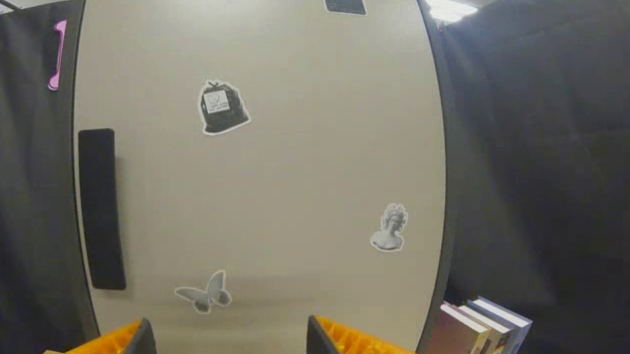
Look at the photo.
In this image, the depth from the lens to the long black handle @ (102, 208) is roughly 204 mm.
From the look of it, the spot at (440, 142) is 313 mm from the camera.
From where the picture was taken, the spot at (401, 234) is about 306 mm away.
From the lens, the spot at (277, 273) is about 274 mm away.
